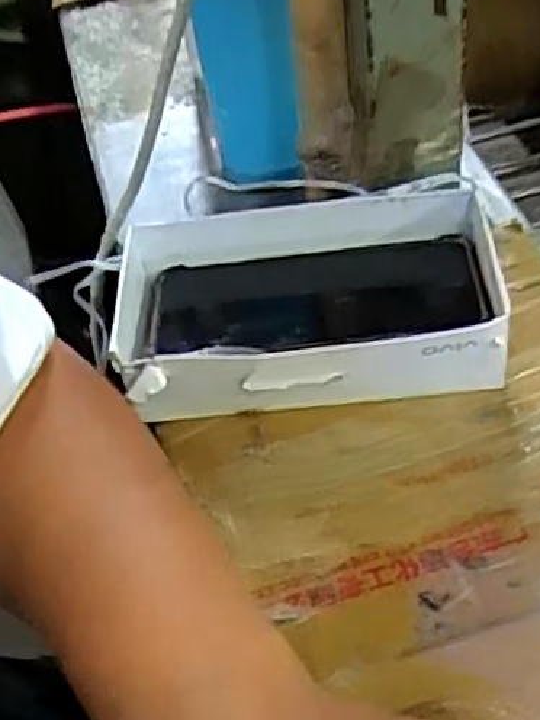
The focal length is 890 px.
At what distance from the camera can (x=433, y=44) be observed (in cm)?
43.5

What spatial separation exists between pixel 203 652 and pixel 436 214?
30.0 cm

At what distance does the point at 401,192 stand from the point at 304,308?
0.283 feet

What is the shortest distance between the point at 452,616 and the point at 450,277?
0.675ft

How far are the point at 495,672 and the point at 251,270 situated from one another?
254 millimetres

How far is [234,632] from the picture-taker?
240mm

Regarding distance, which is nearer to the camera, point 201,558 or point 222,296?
point 201,558

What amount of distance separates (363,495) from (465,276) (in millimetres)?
155

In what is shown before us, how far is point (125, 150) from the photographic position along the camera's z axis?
0.62 m

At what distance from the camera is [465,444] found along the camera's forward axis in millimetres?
413

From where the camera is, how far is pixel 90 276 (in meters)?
0.54

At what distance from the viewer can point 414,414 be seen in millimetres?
429

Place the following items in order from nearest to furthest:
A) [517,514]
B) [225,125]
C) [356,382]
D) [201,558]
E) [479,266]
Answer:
[201,558], [517,514], [356,382], [479,266], [225,125]

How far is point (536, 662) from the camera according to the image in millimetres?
329

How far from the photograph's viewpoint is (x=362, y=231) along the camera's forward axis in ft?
1.56

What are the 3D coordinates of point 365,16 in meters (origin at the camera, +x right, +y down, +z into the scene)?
(0.044, -0.158, 0.422)

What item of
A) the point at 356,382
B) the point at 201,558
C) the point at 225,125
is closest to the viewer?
the point at 201,558

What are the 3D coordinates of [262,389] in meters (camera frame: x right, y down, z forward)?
(-0.004, 0.014, 0.422)

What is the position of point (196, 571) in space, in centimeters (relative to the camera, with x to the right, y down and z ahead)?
(-2.2, 6.3, 26.2)

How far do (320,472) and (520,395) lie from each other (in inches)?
4.22

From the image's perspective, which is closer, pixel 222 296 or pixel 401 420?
pixel 401 420

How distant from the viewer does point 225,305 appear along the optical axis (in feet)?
1.65
